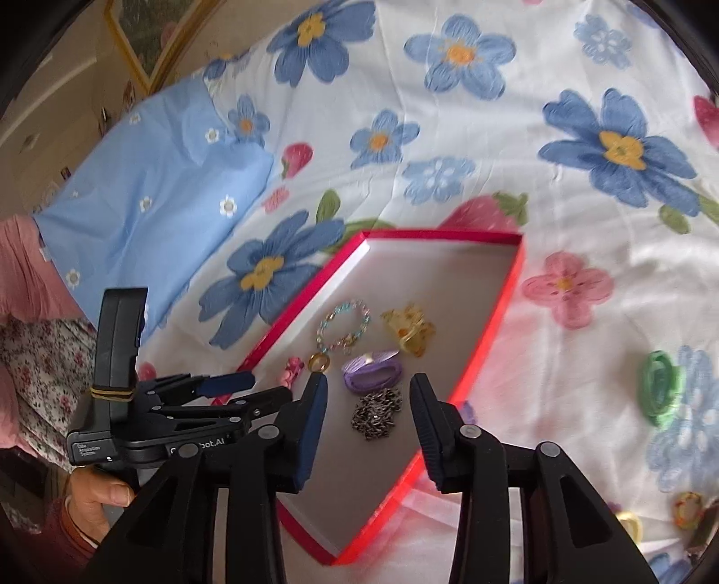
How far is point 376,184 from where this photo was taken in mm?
415

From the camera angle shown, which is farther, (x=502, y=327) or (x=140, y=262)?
(x=140, y=262)

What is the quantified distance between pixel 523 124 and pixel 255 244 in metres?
0.527

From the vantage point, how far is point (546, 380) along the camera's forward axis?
0.152 metres

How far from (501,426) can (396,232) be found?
23.9cm

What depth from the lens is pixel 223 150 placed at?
0.617m

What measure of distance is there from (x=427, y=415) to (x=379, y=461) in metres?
0.103

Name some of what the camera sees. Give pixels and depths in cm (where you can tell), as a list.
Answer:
- green hair tie (661, 389)
- silver chain (376, 412)
- blue pillow (148, 189): 55.4 cm
- small ring (688, 506)

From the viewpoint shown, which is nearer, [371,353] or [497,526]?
[497,526]

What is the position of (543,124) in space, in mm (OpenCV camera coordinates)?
(281, -290, 296)

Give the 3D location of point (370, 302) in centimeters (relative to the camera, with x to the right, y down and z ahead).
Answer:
(0.6, -0.6, 28.4)

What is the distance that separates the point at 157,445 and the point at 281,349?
19.8 centimetres

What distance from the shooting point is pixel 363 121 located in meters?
0.452

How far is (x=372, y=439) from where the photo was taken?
0.590 ft

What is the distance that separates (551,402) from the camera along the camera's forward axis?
14.1 centimetres

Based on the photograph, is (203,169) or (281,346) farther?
(203,169)

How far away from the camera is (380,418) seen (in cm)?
18.3

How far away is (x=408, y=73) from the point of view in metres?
0.340
